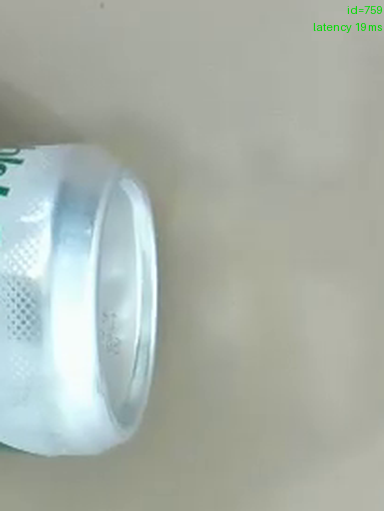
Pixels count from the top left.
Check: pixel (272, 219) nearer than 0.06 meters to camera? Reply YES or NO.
NO

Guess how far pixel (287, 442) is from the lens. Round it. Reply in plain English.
The depth is 0.14 meters.

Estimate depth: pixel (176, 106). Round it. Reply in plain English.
Estimated at 0.13 meters.

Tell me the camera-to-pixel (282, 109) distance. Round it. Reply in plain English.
0.13 meters, roughly.

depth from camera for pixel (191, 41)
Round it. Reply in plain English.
Approximately 0.13 meters.

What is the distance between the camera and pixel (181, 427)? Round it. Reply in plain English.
It's 0.14 meters away.

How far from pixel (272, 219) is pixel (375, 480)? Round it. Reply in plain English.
Roughly 0.06 meters.

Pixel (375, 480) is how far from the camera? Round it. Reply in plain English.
I'd estimate 0.13 meters.

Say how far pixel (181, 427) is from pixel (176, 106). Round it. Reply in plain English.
Around 0.07 meters, point to point.

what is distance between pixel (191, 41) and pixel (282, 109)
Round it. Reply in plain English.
Roughly 0.02 meters in a straight line.

